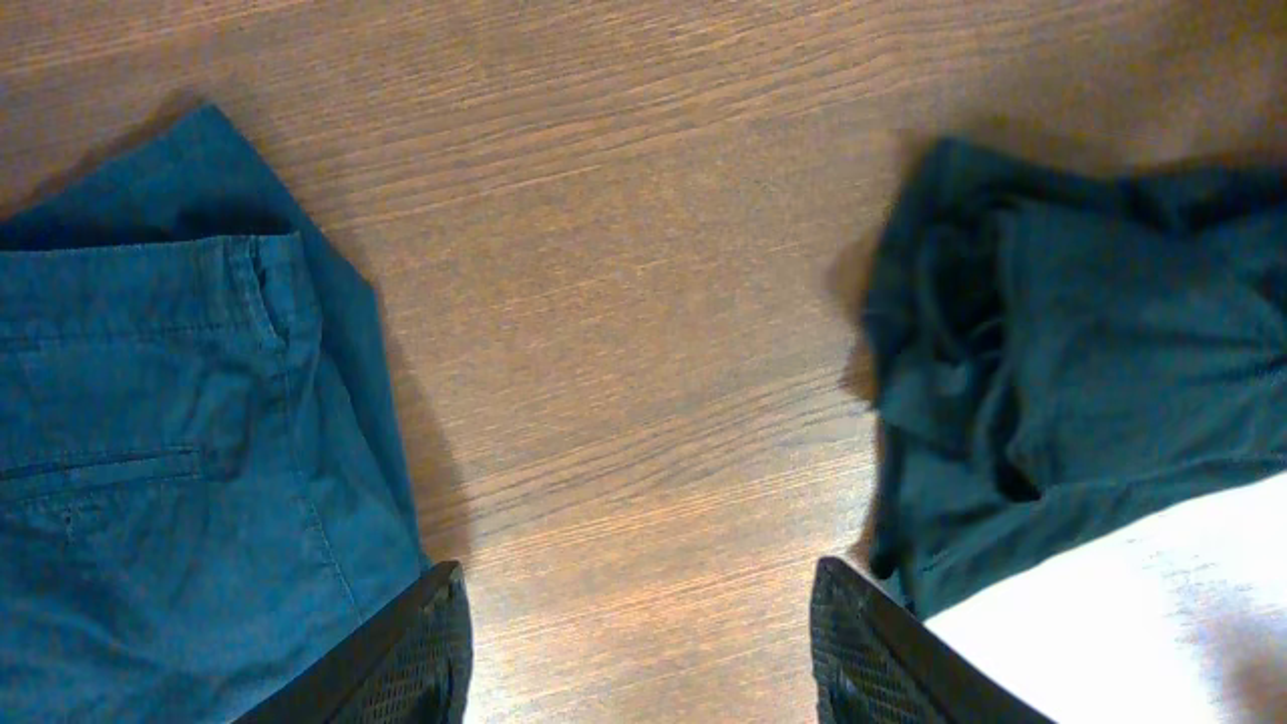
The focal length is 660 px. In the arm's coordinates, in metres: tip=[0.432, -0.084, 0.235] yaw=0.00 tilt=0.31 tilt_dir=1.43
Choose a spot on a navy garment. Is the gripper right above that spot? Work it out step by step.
Navy garment: at (1074, 310)
Spot straight below the gripper: (622, 357)
Gap right in the image ~ 0.225 m
Gap up in the image ~ 0.027 m
Image right, in the arm's axes = (cos(yaw), sin(yaw)) = (cos(0.00), sin(0.00)) = (1.000, 0.000)
Image up, in the arm's axes = (-sin(yaw), cos(yaw)) = (0.000, 1.000)
Move = gap right * image right + gap up * image up = 0.225 * (1.000, 0.000) + 0.027 * (0.000, 1.000) = (0.225, 0.027) m
New position = tip + move = (0.432, -0.084) + (0.225, 0.027) = (0.657, -0.057) m
Length of the move = sqrt(0.225**2 + 0.027**2) = 0.227 m
Lined up (within 0.02 m)? 0.227 >= 0.02, so no
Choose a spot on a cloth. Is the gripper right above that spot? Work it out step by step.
Cloth: at (212, 539)
Spot straight below the gripper: (622, 357)
Gap right in the image ~ -0.188 m
Gap up in the image ~ -0.080 m
Image right, in the arm's axes = (cos(yaw), sin(yaw)) = (cos(0.00), sin(0.00)) = (1.000, 0.000)
Image up, in the arm's axes = (-sin(yaw), cos(yaw)) = (0.000, 1.000)
Move = gap right * image right + gap up * image up = -0.188 * (1.000, 0.000) + (-0.080) * (0.000, 1.000) = (-0.188, -0.080) m
New position = tip + move = (0.432, -0.084) + (-0.188, -0.080) = (0.244, -0.164) m
Length of the move = sqrt((-0.188)**2 + (-0.080)**2) = 0.204 m
Lined up (within 0.02 m)? 0.204 >= 0.02, so no
